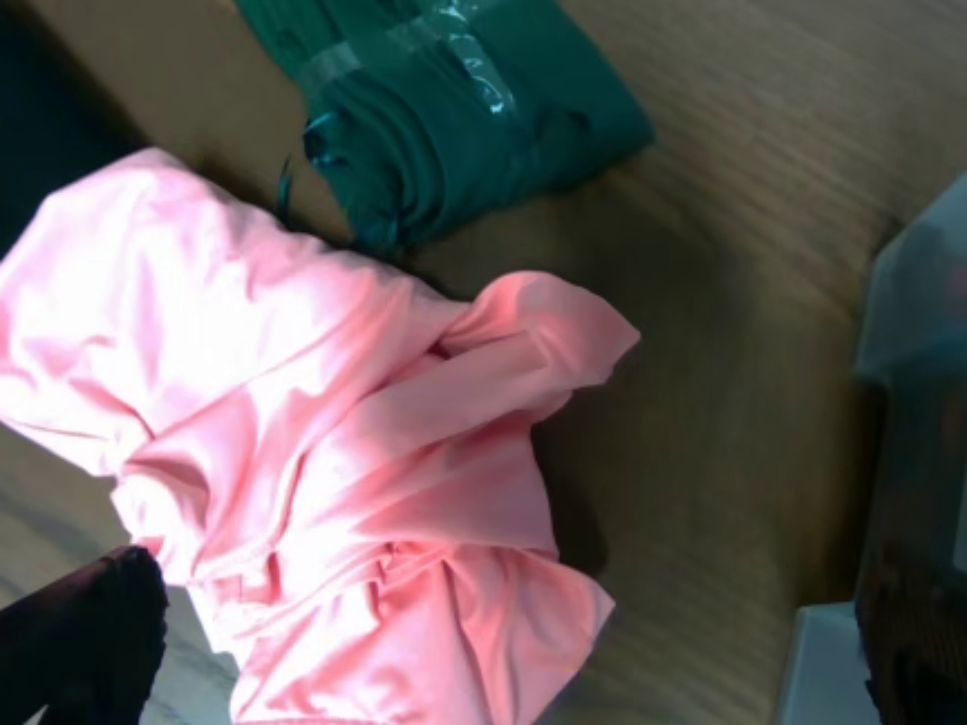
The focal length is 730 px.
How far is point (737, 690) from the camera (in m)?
0.275
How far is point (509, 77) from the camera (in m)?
0.306
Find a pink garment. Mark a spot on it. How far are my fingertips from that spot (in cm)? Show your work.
Where the fingertips would meet: pixel (487, 581), depth ~ 9.5 cm
Pink garment: pixel (303, 403), depth ~ 24.9 cm
Ahead = object depth - fingertip depth = 24.9 - 9.5 = 15.4 cm
Right of the fingertips ~ -6.5 cm
Down from the fingertips ~ -0.6 cm
Straight-line distance = sqrt(ahead**2 + right**2 + down**2) = sqrt(15.4**2 + (-6.5)**2 + (-0.6)**2) = 16.7 cm
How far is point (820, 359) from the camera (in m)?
0.320
